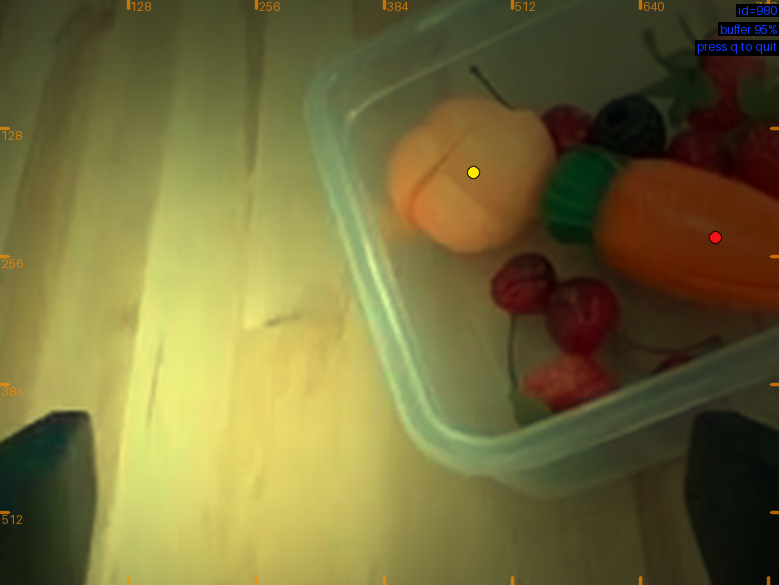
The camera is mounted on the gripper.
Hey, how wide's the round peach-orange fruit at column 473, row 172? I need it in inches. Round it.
2 inches
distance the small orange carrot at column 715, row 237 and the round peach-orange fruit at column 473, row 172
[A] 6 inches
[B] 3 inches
B
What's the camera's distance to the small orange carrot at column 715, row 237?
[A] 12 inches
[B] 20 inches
A
